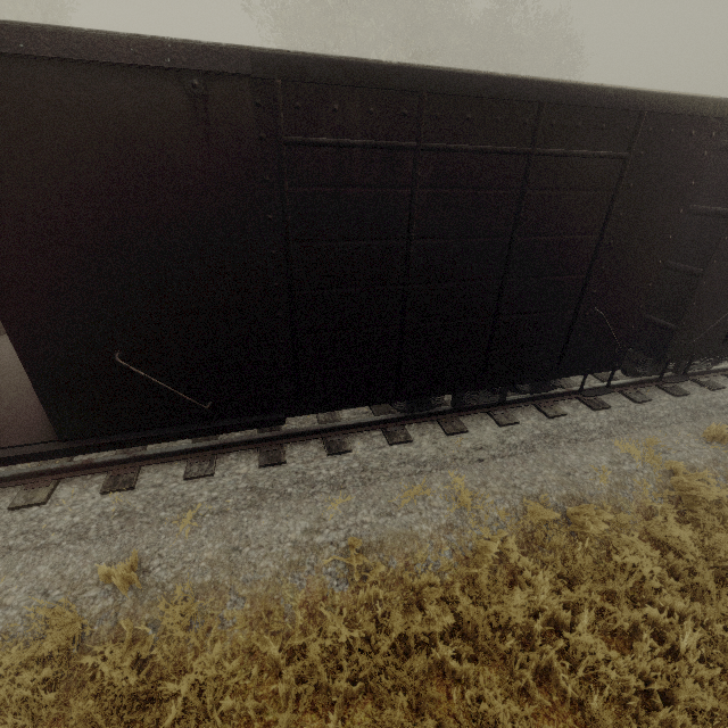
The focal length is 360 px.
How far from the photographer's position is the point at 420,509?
5.07 m

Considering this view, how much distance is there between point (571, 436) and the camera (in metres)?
6.44

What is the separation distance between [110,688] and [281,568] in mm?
1767

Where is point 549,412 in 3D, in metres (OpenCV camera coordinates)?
(3.48, 0.91, 6.82)

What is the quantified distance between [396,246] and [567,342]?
10.3ft

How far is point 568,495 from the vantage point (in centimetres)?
544

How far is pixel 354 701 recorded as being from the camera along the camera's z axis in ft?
12.0

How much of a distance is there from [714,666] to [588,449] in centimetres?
296

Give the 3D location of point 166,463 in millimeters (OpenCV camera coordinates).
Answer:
(-2976, 1501, 5488)

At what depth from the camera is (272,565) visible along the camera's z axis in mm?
4367

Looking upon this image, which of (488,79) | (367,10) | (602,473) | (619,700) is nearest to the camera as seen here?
(488,79)

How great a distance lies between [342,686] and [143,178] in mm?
4973

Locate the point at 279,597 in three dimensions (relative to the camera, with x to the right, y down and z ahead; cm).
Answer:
(-98, 270, 421)

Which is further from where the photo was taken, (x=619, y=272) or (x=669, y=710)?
(x=619, y=272)

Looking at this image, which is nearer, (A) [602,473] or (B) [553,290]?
(B) [553,290]

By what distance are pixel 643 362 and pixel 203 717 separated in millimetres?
8562

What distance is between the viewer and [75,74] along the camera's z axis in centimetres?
270

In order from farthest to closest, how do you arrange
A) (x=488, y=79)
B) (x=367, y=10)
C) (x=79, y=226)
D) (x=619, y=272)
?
(x=367, y=10), (x=619, y=272), (x=488, y=79), (x=79, y=226)

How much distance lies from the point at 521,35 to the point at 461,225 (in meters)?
27.2

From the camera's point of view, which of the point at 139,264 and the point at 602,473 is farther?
the point at 602,473

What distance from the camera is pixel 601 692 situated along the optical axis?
12.4 ft

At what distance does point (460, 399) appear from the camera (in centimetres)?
623

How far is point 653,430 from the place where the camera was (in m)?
6.77
